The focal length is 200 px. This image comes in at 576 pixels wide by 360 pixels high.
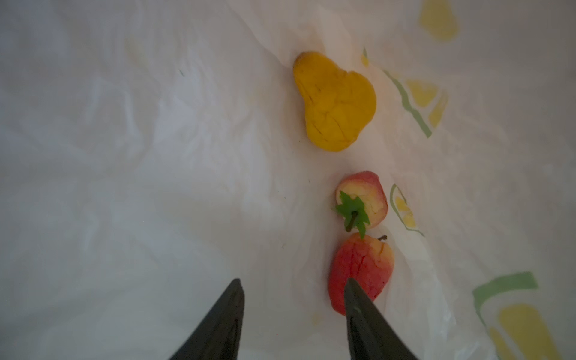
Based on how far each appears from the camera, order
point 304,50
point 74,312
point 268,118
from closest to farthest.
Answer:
point 74,312 → point 268,118 → point 304,50

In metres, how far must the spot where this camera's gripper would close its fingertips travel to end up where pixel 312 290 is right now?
0.112

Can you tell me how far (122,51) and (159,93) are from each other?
2.6 cm

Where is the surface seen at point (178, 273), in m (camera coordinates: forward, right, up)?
(0.127, -0.073, -0.058)

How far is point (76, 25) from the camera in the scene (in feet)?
0.349

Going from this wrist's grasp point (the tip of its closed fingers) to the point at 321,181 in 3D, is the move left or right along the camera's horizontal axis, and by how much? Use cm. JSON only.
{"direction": "right", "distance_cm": 2.9}

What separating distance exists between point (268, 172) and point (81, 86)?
12.0 centimetres

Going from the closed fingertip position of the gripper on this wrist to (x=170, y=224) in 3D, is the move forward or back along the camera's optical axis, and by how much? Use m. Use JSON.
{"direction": "forward", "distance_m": 0.032}

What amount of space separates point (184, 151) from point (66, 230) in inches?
2.59

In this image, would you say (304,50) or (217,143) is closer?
(217,143)

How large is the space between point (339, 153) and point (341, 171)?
0.020m

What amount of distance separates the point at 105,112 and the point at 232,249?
0.356 feet

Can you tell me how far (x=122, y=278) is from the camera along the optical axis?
0.111 m

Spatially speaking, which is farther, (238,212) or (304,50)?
(304,50)

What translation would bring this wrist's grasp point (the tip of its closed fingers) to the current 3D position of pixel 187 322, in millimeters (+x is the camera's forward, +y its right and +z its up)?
(34, -67, -38)

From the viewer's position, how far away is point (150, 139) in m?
0.123

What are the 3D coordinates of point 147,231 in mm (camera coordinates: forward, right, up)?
(119, -87, -31)

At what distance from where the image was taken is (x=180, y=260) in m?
0.128

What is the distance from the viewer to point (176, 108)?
0.435ft

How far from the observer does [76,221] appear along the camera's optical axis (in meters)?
0.102

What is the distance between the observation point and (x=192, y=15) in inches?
5.63

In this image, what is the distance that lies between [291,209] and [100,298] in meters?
0.130

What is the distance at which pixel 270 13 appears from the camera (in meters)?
0.186

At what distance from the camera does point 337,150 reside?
0.627 feet

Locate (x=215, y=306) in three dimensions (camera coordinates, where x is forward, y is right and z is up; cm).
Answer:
(7.5, -2.9, -4.6)

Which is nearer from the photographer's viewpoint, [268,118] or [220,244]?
[220,244]

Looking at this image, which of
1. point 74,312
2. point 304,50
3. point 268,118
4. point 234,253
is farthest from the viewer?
point 304,50
